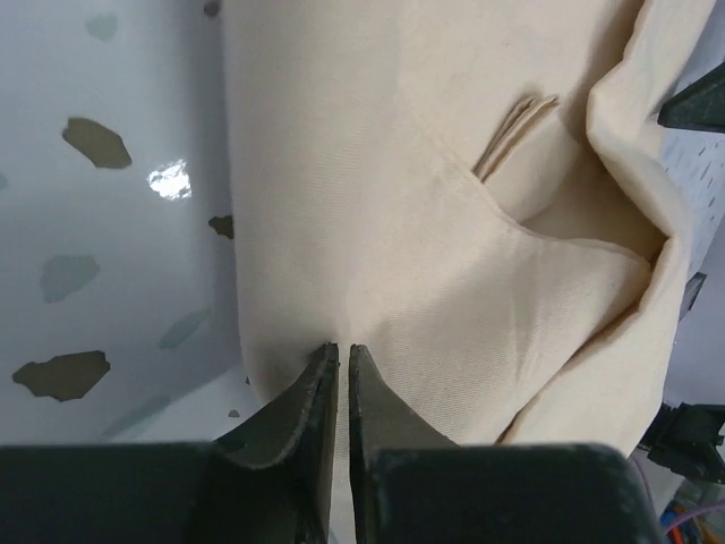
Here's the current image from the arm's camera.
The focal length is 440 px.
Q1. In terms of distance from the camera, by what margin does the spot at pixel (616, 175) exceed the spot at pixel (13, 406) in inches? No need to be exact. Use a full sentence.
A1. Relative to the camera, the spot at pixel (616, 175) is deeper than the spot at pixel (13, 406) by 5 inches.

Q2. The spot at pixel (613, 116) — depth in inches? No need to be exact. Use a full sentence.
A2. Along the camera's viewing axis, the spot at pixel (613, 116) is 9 inches out.

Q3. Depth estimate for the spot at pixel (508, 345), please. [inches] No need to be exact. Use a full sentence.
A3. Measured from the camera, the spot at pixel (508, 345) is 7 inches away.

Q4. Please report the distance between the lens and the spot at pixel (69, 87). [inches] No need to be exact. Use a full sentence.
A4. The distance from the camera to the spot at pixel (69, 87) is 3 inches.

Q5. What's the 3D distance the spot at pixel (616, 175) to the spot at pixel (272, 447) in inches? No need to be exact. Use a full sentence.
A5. The Euclidean distance from the spot at pixel (616, 175) to the spot at pixel (272, 447) measures 9 inches.

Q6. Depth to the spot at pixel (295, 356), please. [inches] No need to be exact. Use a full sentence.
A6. The depth of the spot at pixel (295, 356) is 6 inches.

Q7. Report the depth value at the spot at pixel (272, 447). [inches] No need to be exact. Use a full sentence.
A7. The distance from the camera to the spot at pixel (272, 447) is 3 inches.

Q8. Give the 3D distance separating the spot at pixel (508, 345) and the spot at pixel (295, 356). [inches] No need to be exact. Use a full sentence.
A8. The 3D distance between the spot at pixel (508, 345) and the spot at pixel (295, 356) comes to 4 inches.

